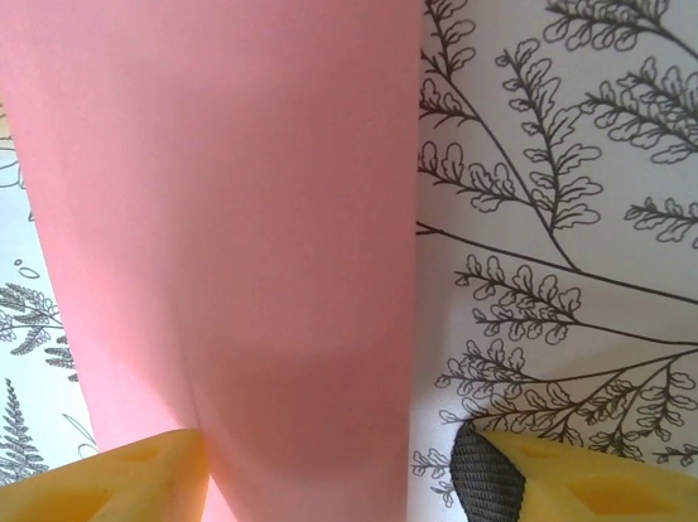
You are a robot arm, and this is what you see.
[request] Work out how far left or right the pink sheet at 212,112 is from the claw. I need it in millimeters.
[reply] 20 mm to the left to line up with the pink sheet at 212,112.
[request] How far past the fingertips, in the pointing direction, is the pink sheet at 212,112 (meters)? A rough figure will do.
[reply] 0.01 m along the approach axis.
